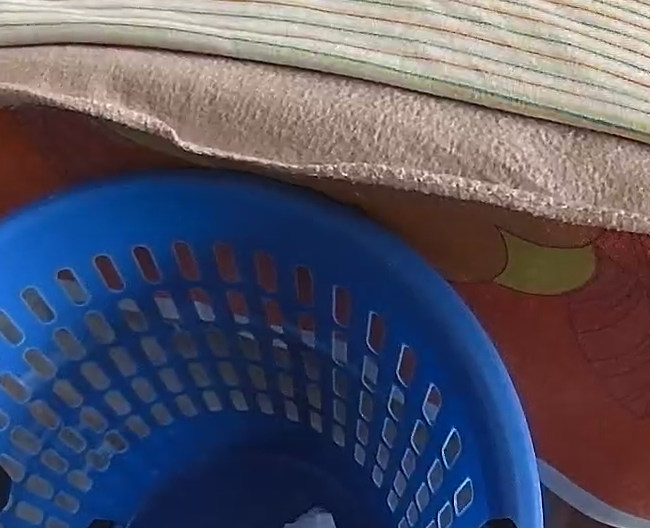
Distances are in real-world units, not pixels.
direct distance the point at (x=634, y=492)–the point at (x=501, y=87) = 201 millimeters
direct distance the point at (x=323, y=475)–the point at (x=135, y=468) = 122 millimeters
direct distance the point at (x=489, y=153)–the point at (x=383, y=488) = 228 millimeters
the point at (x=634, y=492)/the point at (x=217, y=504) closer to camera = The point at (x=634, y=492)
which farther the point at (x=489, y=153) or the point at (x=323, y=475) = The point at (x=323, y=475)
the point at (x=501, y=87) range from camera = 157 millimeters
